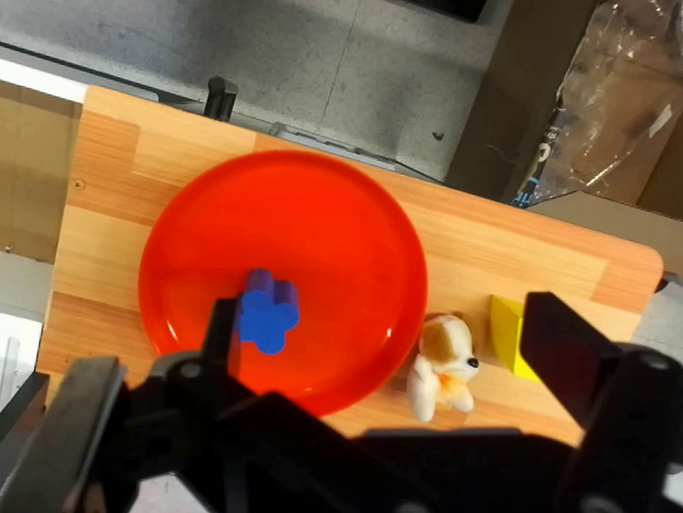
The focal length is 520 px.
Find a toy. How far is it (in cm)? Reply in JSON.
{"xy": [445, 368], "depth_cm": 34.0}
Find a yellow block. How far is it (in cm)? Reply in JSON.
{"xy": [504, 308], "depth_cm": 34.8}
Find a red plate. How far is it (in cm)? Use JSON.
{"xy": [283, 212], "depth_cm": 33.3}
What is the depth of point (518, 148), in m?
0.620
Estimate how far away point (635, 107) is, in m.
0.898
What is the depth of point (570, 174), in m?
0.929
